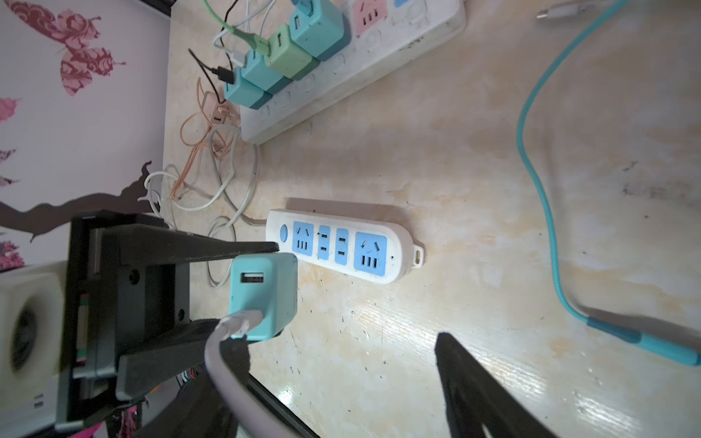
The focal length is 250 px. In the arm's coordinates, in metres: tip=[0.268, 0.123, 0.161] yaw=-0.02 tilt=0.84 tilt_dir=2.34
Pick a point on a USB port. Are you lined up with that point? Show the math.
USB port: pixel (249, 277)
Where the gripper would land if lowered vertically: (445, 282)
Gap right in the picture ≈ -0.056 m
Gap up in the picture ≈ 0.020 m
Picture right, in the arm's axes = (cos(yaw), sin(yaw)) = (cos(-0.02), sin(-0.02)) = (1.000, -0.020)
Picture up, in the arm's axes = (-sin(yaw), cos(yaw)) = (0.020, 1.000)
Move = gap right × picture right + gap up × picture up = -0.056 × (1.000, -0.020) + 0.020 × (0.020, 1.000) = (-0.056, 0.021) m
Goal = tip + move = (0.268, 0.123) + (-0.056, 0.021) = (0.212, 0.144) m
Distance to move = √((-0.056)² + 0.021²) = 0.060 m
Lined up (within 0.02 m)? 0.060 ≥ 0.02, so no
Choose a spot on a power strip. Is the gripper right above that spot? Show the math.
Power strip: pixel (371, 250)
Where the gripper would land if lowered vertically: (445, 282)
Gap right in the picture ≈ -0.057 m
Gap up in the picture ≈ 0.026 m
Picture right, in the arm's axes = (cos(yaw), sin(yaw)) = (cos(-0.02), sin(-0.02)) = (1.000, -0.020)
Picture up, in the arm's axes = (-sin(yaw), cos(yaw)) = (0.020, 1.000)
Move = gap right × picture right + gap up × picture up = -0.057 × (1.000, -0.020) + 0.026 × (0.020, 1.000) = (-0.056, 0.027) m
Goal = tip + move = (0.268, 0.123) + (-0.056, 0.027) = (0.212, 0.150) m
Distance to move = √((-0.056)² + 0.027²) = 0.062 m
Lined up (within 0.02 m)? 0.062 ≥ 0.02, so no
